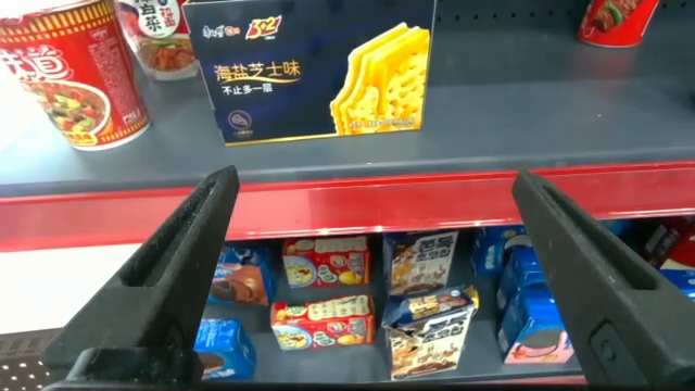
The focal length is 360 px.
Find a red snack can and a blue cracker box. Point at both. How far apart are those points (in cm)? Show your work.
Red snack can: pixel (63, 52), depth: about 22.4 cm
Blue cracker box: pixel (315, 64), depth: about 23.4 cm
Offset across the image: about 15.6 cm
Depth offset = 23.4 - 22.4 = 1.0 cm
Straight-line distance = sqrt(offset across the image^2 + depth offset^2) = sqrt(15.6^2 + 1.0^2) = 15.6 cm
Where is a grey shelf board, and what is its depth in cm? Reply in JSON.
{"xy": [544, 101], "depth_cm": 31.2}
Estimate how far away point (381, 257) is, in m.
0.618
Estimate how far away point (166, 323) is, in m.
0.077
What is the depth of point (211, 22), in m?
0.211
